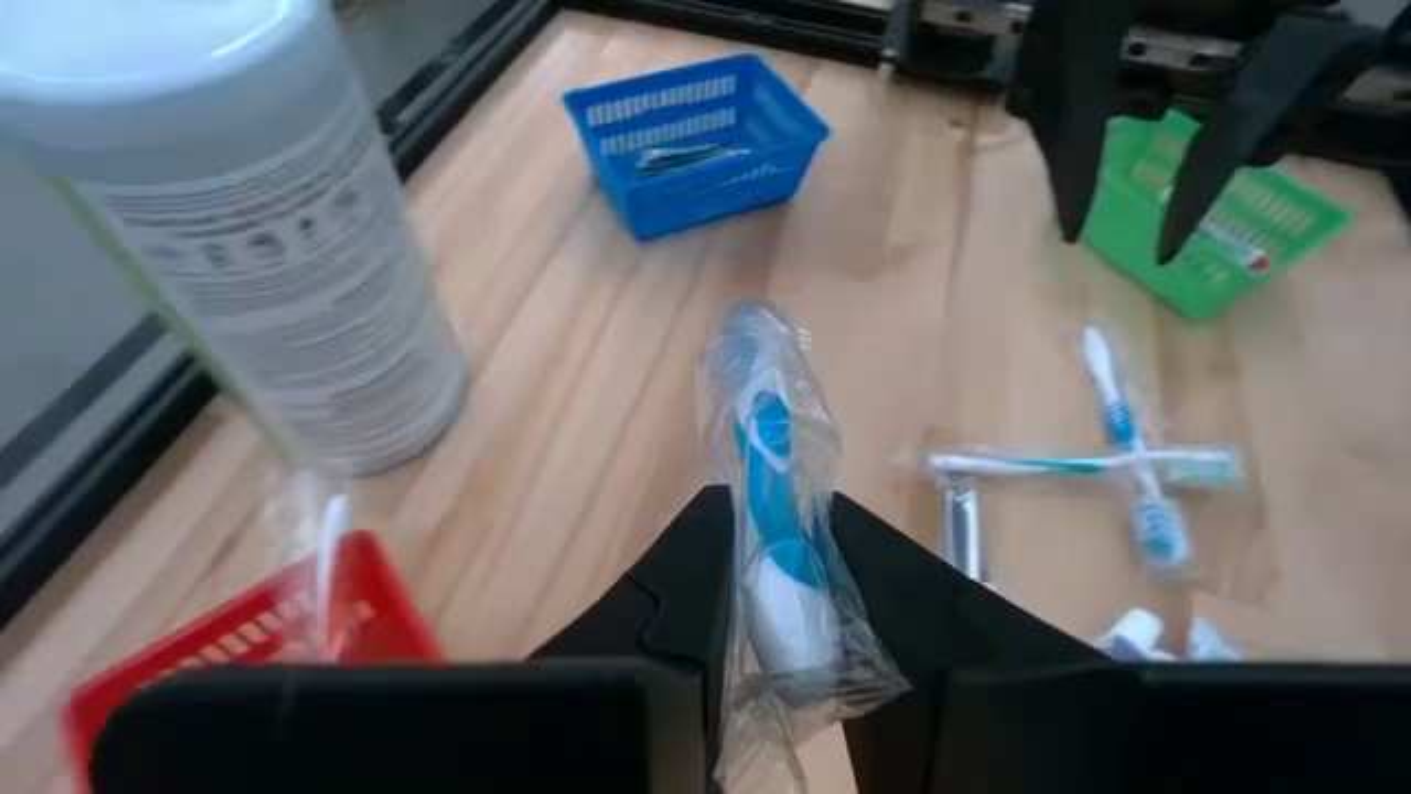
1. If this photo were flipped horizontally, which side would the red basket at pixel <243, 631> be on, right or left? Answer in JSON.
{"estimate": "right"}
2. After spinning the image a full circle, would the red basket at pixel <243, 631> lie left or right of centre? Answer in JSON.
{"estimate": "left"}
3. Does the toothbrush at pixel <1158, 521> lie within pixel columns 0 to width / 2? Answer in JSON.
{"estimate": "no"}
